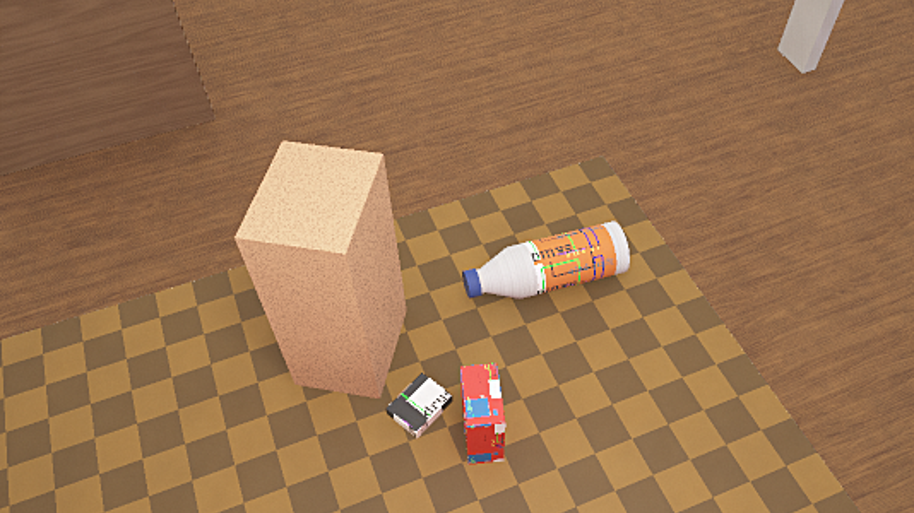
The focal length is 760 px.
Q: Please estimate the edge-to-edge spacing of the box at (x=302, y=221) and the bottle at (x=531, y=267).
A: 0.066 m
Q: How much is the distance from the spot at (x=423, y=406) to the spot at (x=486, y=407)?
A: 0.099 m
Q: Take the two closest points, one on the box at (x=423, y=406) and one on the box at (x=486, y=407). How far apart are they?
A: 0.012 m
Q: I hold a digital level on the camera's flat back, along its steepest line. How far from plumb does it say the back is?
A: 51 degrees
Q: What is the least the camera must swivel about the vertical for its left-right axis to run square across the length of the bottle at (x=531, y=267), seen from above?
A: 76 degrees
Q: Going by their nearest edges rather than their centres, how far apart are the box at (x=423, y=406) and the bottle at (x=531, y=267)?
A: 0.097 m
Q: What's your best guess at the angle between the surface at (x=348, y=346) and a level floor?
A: 90 degrees
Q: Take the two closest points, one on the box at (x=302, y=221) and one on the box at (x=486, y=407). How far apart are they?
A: 0.083 m
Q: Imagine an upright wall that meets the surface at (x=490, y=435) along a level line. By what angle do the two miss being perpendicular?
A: 90 degrees
